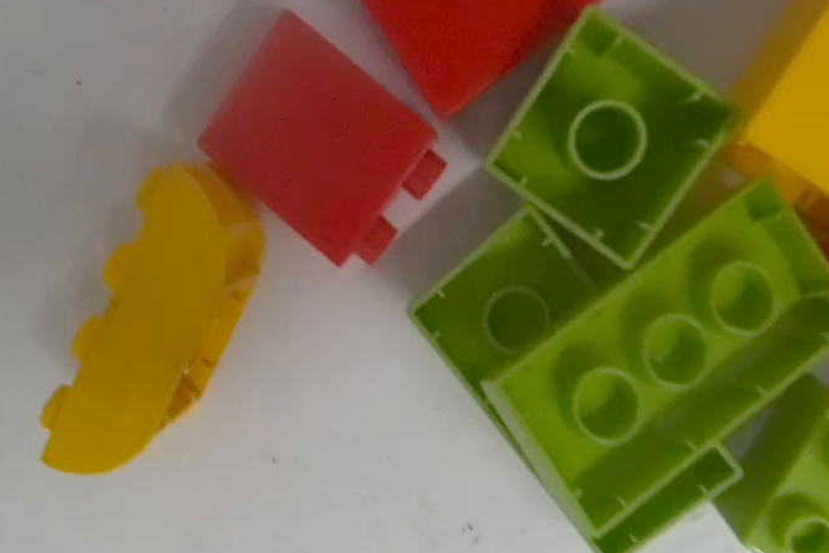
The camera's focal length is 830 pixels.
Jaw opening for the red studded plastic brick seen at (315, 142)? 3.8 cm
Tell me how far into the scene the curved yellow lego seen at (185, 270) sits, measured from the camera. 15.7 cm
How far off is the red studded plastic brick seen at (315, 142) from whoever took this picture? 16.5 cm
